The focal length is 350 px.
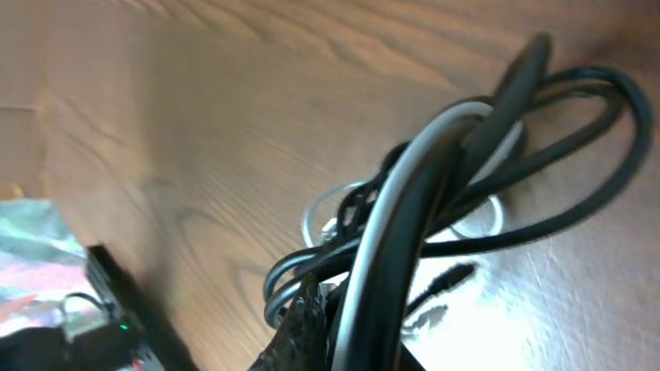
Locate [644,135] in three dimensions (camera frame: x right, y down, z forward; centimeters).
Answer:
(13.6, -2.2, 14.8)

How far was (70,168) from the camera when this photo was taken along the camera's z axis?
664 millimetres

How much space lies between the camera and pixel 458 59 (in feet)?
0.64

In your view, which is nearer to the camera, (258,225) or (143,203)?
(258,225)

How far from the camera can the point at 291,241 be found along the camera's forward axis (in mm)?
295

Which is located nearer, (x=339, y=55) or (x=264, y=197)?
(x=339, y=55)

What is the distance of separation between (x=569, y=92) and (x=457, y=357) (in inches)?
6.33

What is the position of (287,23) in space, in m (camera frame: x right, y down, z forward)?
(-0.034, -0.129, 0.274)

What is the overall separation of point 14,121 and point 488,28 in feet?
3.05

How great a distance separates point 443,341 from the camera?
0.22 meters

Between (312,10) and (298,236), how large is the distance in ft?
0.58

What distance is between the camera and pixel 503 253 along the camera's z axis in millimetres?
190

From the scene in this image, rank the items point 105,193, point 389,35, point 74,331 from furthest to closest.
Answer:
1. point 105,193
2. point 74,331
3. point 389,35

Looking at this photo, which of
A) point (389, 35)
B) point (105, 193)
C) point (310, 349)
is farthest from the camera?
point (105, 193)

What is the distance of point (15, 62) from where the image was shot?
2.271 ft

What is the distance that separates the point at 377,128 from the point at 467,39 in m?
0.07

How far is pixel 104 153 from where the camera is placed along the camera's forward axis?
0.55m

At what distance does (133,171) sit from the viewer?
482mm

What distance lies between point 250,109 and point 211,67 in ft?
0.24

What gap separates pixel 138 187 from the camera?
1.563ft

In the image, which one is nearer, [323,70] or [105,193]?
[323,70]

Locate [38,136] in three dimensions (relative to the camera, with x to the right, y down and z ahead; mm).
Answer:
(-651, -109, 769)

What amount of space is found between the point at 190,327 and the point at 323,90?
336 mm
